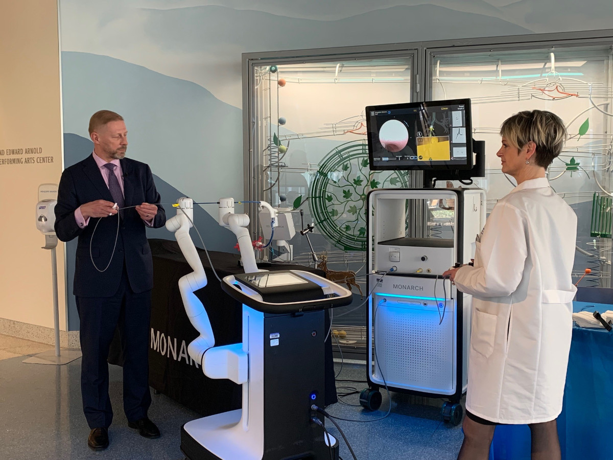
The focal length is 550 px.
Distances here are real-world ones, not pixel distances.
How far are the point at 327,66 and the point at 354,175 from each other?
0.86 m

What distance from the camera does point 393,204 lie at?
3398 millimetres

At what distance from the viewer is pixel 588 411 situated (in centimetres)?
221

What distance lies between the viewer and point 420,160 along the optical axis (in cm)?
313

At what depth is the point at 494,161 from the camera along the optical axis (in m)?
4.02

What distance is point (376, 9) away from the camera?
4.64 metres

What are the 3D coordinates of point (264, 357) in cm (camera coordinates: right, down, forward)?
(-15, 47, 204)

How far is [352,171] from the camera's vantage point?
4277mm

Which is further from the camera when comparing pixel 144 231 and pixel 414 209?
pixel 414 209

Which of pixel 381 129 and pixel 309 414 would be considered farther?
pixel 381 129

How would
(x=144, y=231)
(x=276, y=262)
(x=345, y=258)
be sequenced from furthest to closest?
(x=345, y=258), (x=276, y=262), (x=144, y=231)

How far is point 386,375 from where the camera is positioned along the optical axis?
3.23m

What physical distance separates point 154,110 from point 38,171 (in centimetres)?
108

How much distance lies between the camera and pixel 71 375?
12.9ft

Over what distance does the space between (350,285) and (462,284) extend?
7.67ft

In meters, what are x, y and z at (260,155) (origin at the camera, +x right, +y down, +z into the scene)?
(-0.37, -0.60, 4.46)

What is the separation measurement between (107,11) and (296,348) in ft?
12.3

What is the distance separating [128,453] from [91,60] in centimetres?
321

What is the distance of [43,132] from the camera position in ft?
15.0

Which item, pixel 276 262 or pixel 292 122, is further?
pixel 292 122

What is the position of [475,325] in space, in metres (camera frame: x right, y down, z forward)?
(0.60, 0.34, 1.96)

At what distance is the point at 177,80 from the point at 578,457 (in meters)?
4.03

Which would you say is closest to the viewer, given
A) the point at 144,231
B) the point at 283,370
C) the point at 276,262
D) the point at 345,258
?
the point at 283,370
